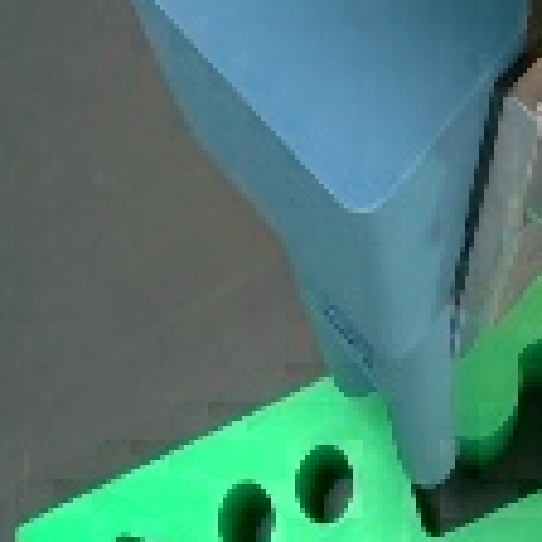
(1) quick q: the point at (239, 486) farther from cam than the point at (70, 447)?
Solution: no
(2) Please verify whether the lens is less than 15 centimetres from the point at (258, 268).
Solution: no
(3) Depth reading at the point at (205, 525)? Report lengths in centimeters.
Solution: It's roughly 29 centimetres from the lens.
(4) I want the one farther from the camera, the point at (263, 539) or the point at (510, 215).
Solution: The point at (263, 539) is further.
(5) What's the camera's distance to the point at (500, 462)? Report lengths in centimeters.
Solution: Estimated at 31 centimetres.
(6) Tell me the distance between the point at (239, 486) and the point at (258, 268). Report lengths in centimeters.
Solution: Estimated: 10 centimetres.
